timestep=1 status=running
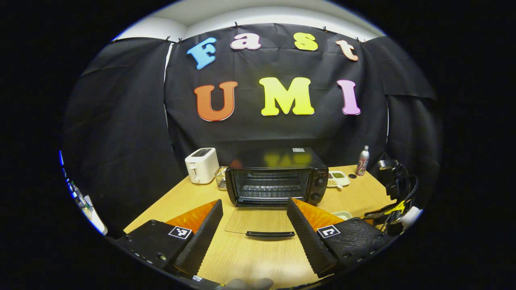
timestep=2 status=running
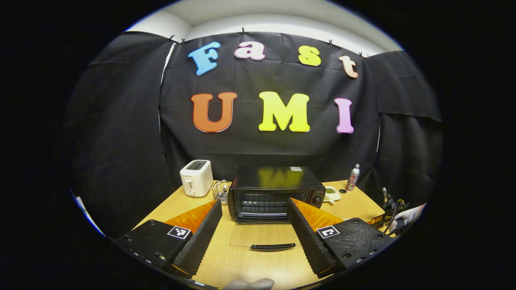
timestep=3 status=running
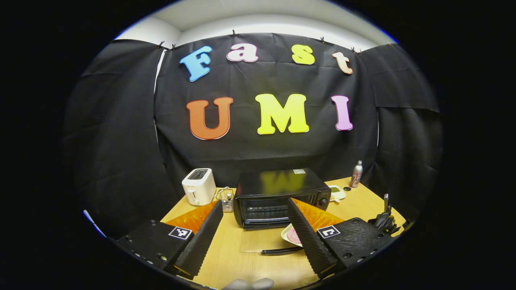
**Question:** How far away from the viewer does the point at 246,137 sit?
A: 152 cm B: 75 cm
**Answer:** B

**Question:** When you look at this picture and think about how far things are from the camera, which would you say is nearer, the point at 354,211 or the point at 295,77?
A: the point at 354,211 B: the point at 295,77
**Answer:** A

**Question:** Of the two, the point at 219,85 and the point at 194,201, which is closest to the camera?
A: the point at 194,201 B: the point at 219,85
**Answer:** A

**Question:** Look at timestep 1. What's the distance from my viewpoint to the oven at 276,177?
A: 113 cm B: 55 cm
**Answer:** B

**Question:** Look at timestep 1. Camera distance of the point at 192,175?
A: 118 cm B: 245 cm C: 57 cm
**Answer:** C

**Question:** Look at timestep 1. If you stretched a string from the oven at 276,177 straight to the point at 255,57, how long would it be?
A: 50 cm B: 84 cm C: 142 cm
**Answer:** B

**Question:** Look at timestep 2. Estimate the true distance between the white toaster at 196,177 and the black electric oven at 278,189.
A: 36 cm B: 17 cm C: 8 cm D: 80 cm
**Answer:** A

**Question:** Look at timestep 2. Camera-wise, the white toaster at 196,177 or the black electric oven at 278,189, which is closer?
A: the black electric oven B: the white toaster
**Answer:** A

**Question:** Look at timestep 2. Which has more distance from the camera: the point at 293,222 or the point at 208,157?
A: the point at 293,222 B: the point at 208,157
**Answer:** B

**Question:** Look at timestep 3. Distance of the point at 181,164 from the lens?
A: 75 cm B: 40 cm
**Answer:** A

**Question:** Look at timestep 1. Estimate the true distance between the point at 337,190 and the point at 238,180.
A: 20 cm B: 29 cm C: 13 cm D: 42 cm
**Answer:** D

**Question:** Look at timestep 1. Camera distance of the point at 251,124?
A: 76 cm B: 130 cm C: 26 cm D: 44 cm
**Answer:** A

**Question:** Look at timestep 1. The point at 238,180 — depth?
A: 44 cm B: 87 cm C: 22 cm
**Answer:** A

